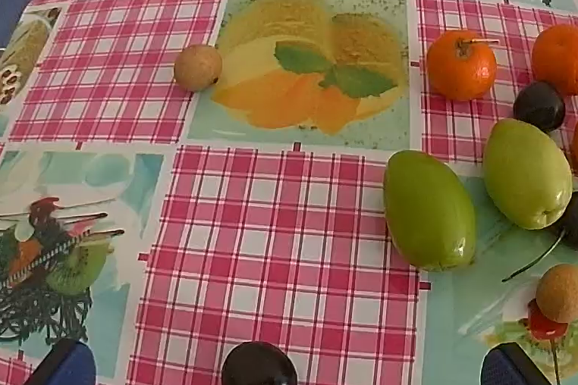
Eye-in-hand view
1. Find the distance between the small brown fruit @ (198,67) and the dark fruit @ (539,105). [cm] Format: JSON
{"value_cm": 17.5}
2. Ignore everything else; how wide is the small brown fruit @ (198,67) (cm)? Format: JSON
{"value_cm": 2.5}
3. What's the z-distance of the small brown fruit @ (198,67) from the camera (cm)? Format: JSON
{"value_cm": 23.1}
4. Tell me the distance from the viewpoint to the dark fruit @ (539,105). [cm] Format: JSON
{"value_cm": 20.4}
